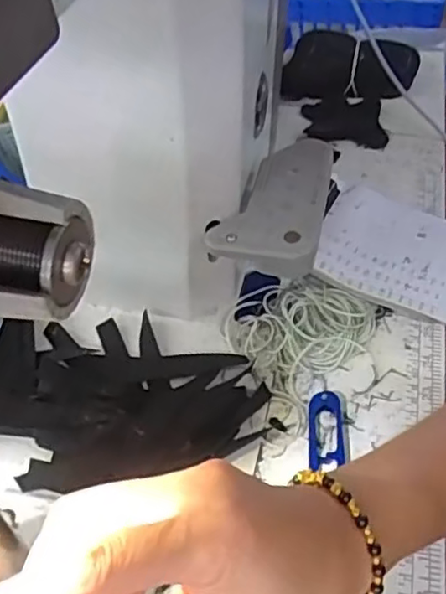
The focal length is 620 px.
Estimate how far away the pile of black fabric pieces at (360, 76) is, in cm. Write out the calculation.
Endpoints: (284, 64), (410, 87)
True size ≈ 13.4 cm
Size in pixels = √((410 − 284)² + (87 − 64)²) = 128 px
Depth = focal length × true size / size in pixels = 620 × 13.4 / 128 = 64.9 cm
